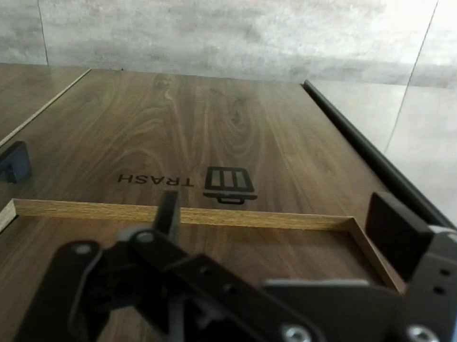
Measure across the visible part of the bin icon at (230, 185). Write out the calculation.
Actual size ~ 5.4 cm
Endpoints: (204, 184), (253, 186)
Size in the image = sqrt((253 - 204)**2 + (186 - 184)**2) = 49 px
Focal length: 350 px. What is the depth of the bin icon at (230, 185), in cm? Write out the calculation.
Depth = focal length * actual size / size in the image = 350 * 5.4 / 49 = 38.6 cm
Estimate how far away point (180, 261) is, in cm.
9.6
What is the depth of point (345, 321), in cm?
8.3
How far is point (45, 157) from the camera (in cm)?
41.5
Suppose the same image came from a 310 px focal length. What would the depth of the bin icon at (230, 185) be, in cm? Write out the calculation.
Depth = focal length * actual size / size in the image = 310 * 5.4 / 49 = 34.2 cm
